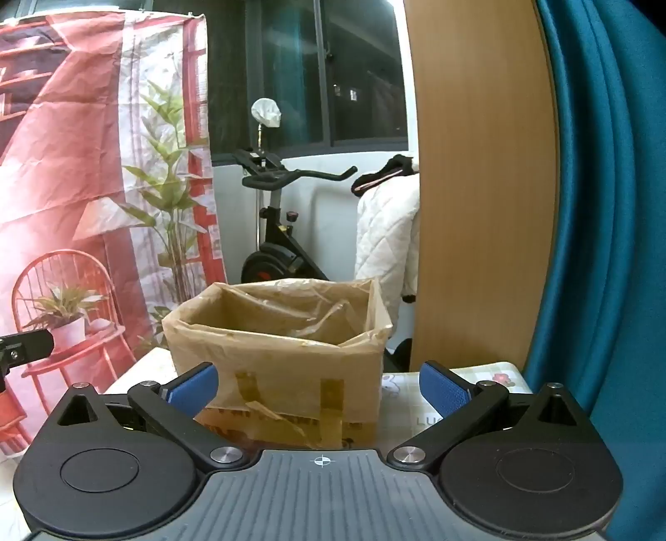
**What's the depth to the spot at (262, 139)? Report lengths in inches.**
About 67.3in

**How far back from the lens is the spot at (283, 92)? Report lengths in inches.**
About 64.5in

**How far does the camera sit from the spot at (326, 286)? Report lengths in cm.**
About 53.6cm

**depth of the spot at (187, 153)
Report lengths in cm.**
About 105.4cm

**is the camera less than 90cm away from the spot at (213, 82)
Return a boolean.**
False

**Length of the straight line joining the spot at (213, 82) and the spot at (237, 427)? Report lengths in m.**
About 1.891m

